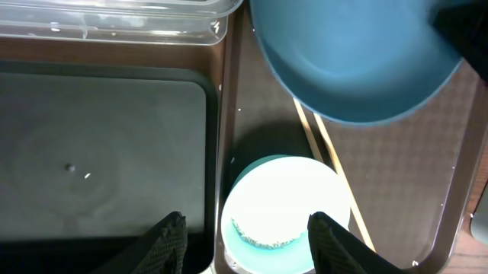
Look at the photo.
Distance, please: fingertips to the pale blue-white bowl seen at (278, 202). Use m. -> Distance is 0.177 m.
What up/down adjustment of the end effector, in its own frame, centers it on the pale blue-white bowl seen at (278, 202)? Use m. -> Go 0.107 m down.
